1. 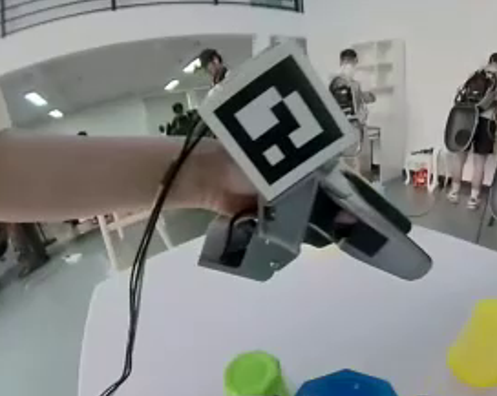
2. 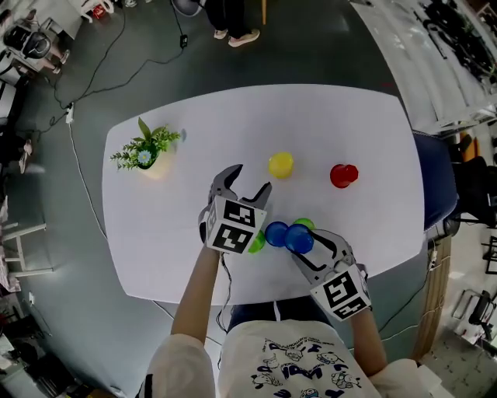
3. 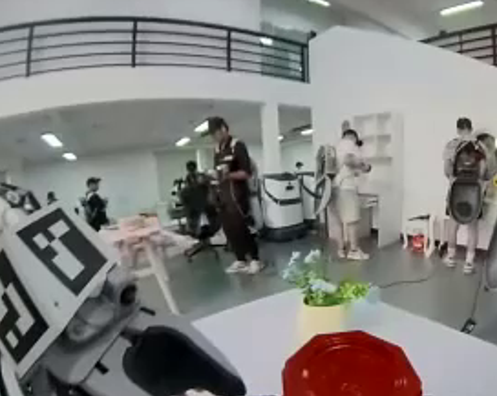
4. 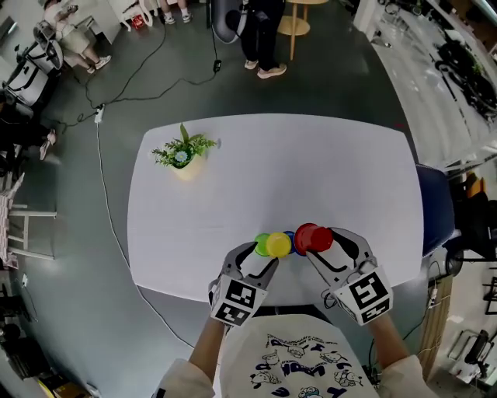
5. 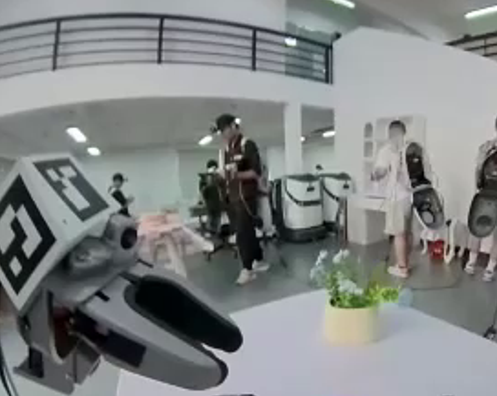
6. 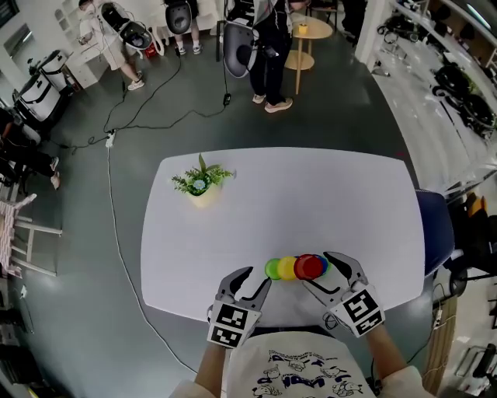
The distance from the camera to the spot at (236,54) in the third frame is 4.74 m.
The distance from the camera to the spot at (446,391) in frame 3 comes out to 0.28 m.
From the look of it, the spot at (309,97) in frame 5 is 4.95 m from the camera.
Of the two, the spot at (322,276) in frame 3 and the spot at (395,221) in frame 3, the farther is the spot at (395,221) in frame 3.
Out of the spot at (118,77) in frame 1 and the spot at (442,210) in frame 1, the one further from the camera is the spot at (118,77) in frame 1.
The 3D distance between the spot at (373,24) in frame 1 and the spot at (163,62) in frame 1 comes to 3.16 m.
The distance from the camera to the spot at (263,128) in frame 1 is 0.15 m.
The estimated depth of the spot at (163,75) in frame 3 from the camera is 4.26 m.
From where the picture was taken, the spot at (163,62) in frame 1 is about 4.56 m away.
